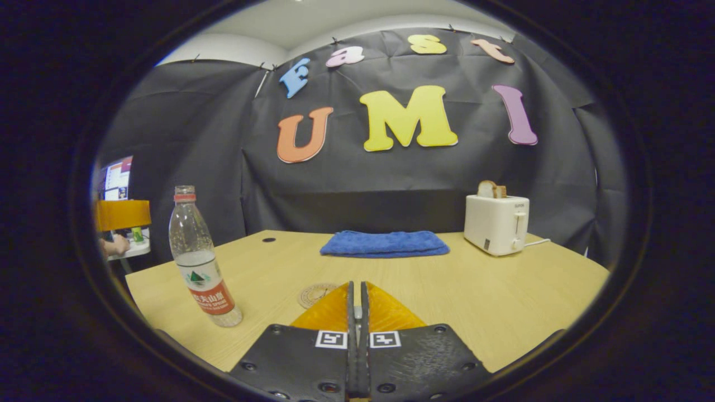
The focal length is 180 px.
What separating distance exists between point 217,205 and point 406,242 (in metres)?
0.945

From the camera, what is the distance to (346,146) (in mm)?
695

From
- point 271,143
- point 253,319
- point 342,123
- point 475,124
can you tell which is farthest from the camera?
point 271,143

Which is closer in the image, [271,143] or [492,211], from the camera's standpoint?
[492,211]

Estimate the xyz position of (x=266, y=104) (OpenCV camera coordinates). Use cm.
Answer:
(-51.2, -75.2, 80.1)

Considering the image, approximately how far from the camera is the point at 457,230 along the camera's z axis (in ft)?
2.071

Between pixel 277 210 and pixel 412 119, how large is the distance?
0.793 meters

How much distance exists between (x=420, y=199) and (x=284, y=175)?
629 mm

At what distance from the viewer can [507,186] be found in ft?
1.628

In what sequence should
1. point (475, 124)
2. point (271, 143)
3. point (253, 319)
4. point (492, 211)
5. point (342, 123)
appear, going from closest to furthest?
point (253, 319)
point (492, 211)
point (475, 124)
point (342, 123)
point (271, 143)

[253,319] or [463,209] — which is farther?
[463,209]

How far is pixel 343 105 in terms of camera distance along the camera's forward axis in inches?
25.94

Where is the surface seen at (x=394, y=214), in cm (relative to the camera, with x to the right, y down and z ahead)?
(15.8, -1.4, 70.0)

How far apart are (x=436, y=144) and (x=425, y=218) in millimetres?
314

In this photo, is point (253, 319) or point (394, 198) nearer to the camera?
point (253, 319)

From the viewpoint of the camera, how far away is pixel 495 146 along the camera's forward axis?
0.470 metres

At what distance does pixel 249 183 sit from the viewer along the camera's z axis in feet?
2.956

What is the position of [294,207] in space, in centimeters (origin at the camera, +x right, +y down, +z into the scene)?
(-28.8, -5.7, 85.8)

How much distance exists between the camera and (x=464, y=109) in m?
0.481

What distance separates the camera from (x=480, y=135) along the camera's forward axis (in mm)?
486

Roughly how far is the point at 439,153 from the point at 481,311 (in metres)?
0.577

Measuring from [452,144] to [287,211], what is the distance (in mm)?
806

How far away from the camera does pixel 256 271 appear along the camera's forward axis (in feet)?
1.351
